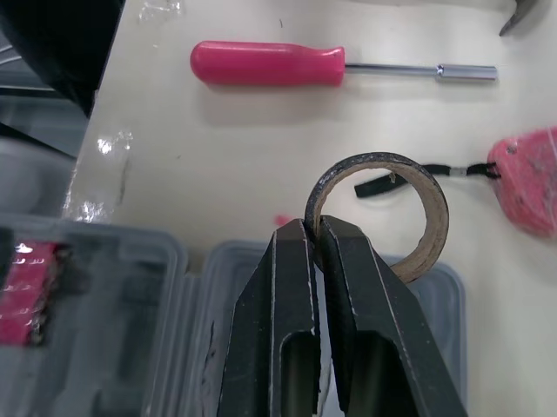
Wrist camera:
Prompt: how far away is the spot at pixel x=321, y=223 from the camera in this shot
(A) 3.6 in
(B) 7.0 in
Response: A

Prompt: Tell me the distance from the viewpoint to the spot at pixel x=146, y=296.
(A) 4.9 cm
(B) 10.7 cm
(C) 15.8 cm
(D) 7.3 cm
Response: C

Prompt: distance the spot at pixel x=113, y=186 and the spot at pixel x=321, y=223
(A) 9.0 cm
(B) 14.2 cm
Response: B

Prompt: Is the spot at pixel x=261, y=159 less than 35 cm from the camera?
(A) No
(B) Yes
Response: B

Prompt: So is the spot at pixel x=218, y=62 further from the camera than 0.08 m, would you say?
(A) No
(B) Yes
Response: B

